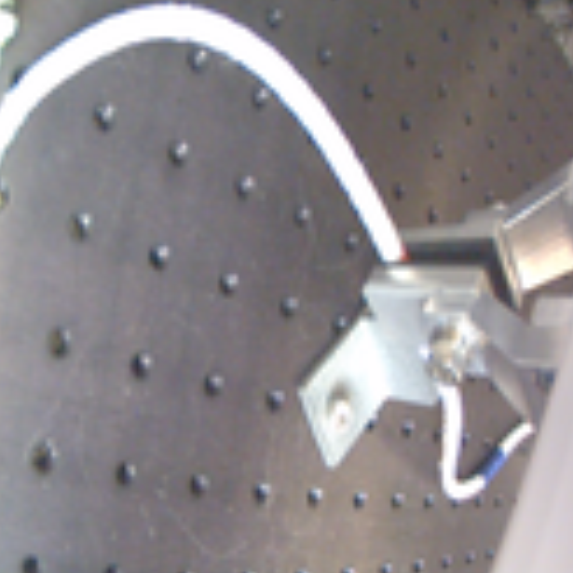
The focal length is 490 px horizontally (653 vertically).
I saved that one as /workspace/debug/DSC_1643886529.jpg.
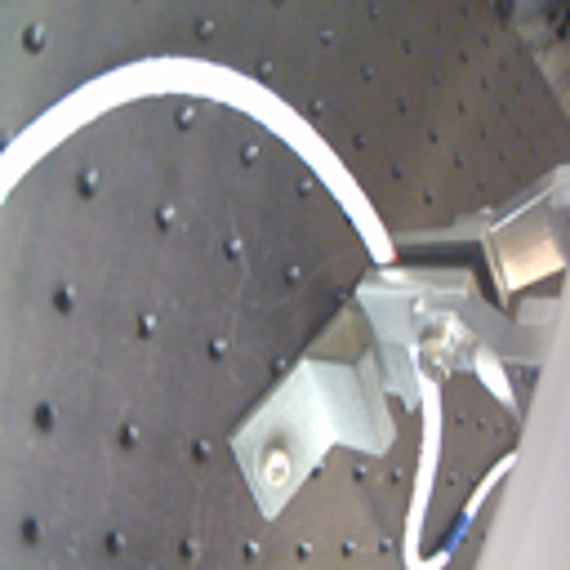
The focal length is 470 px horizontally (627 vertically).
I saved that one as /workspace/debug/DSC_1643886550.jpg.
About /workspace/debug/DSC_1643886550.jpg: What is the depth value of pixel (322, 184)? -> 0.175 m
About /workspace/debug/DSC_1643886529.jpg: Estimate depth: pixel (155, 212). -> 0.141 m
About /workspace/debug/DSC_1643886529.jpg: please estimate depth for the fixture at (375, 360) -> 0.193 m
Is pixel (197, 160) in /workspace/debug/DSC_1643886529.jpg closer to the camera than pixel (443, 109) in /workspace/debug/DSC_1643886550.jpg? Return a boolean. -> true
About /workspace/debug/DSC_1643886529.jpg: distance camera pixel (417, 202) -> 0.214 m
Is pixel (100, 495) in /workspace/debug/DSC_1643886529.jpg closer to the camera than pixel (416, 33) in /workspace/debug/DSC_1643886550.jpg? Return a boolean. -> true
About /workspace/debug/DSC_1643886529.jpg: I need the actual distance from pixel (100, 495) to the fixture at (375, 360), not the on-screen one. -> 0.112 m
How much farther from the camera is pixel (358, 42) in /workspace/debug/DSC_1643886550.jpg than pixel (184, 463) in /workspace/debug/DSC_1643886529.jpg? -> 0.044 m
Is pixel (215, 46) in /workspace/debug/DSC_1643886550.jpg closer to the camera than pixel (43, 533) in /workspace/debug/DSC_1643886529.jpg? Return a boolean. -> false
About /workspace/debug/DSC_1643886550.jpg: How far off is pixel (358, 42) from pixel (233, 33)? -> 0.064 m
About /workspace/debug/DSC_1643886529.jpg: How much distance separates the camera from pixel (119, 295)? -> 0.134 m
